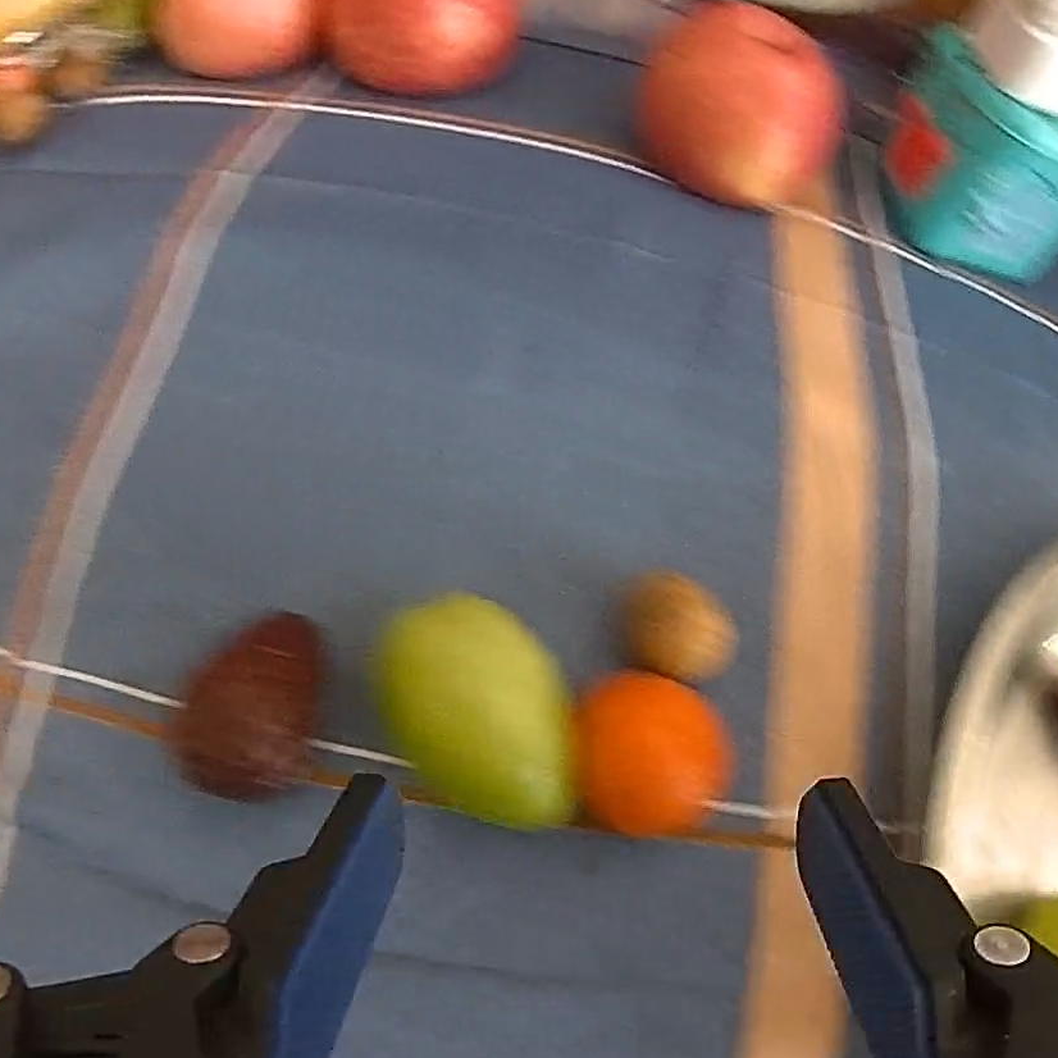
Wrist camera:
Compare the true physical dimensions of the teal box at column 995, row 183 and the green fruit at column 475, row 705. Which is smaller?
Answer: The green fruit
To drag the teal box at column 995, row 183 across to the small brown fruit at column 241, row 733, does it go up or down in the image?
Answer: Down
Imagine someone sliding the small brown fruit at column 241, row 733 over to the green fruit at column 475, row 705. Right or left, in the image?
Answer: Right
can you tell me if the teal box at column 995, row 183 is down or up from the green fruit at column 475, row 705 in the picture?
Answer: Up
